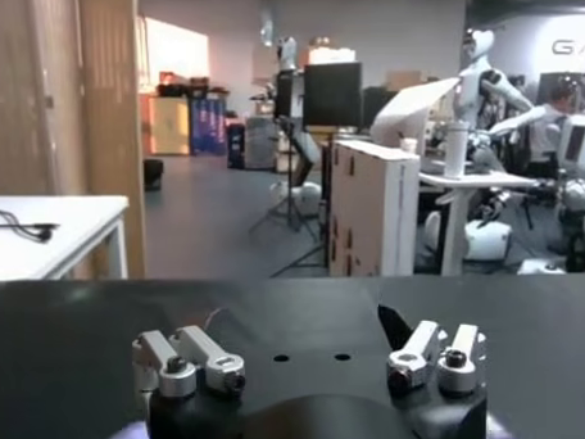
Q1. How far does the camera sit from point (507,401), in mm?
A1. About 382mm.

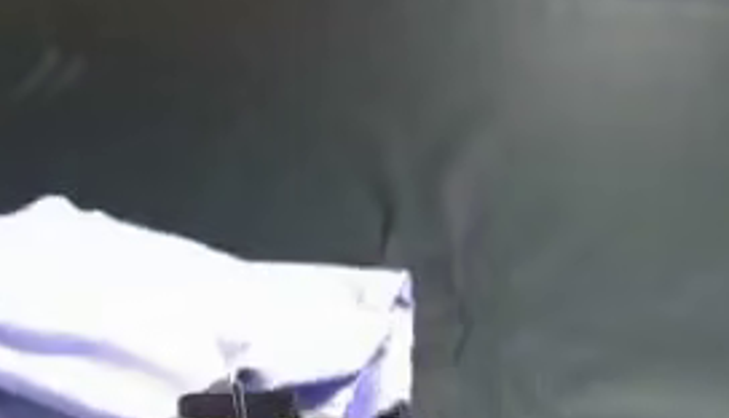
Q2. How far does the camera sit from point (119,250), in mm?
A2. About 292mm.

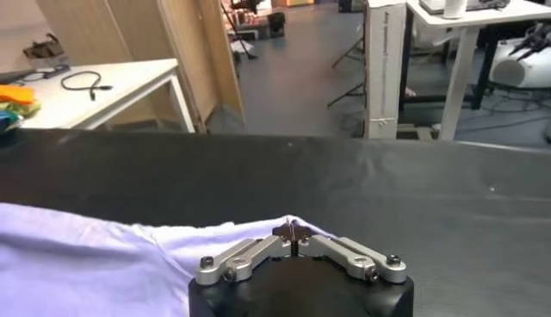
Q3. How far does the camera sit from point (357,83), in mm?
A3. About 2809mm.

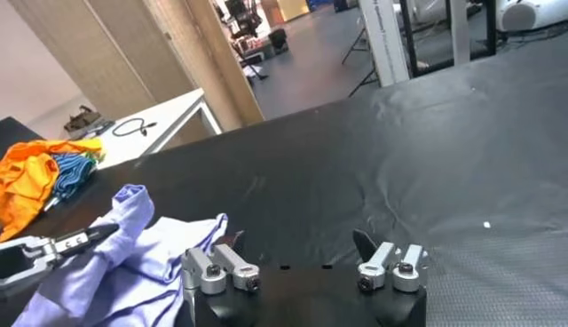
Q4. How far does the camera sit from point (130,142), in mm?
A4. About 1107mm.

